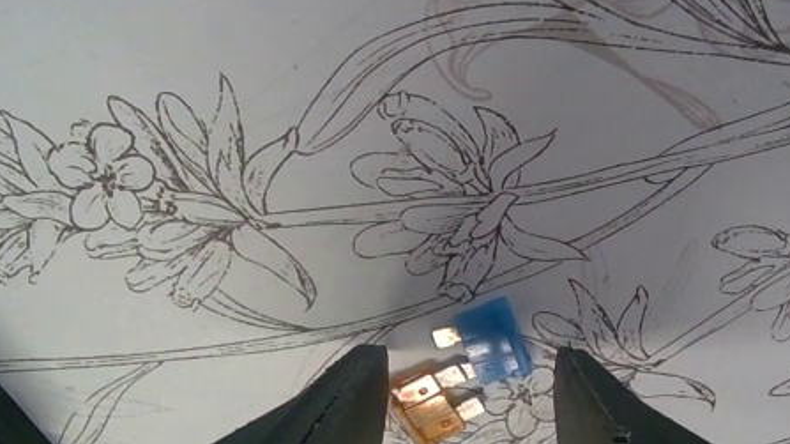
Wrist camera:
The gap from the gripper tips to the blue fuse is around 12 millimeters.
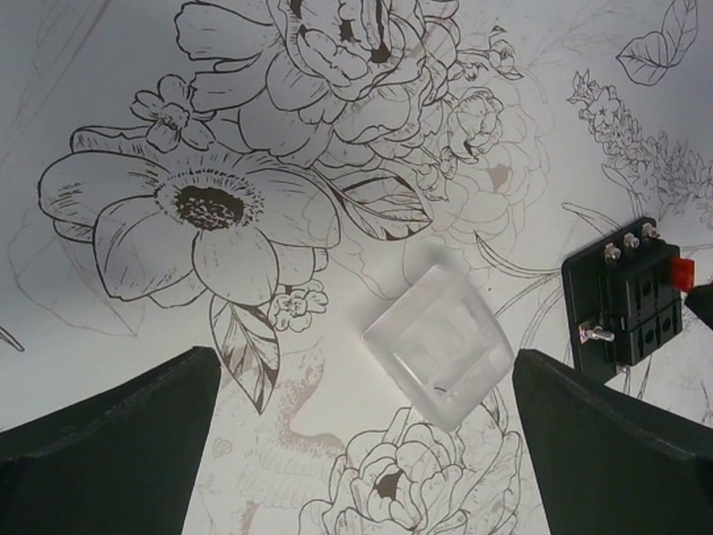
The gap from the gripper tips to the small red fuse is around 226 millimeters.
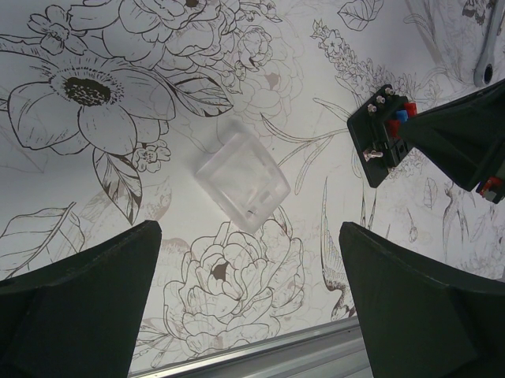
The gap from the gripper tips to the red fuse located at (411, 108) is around 235 millimeters.
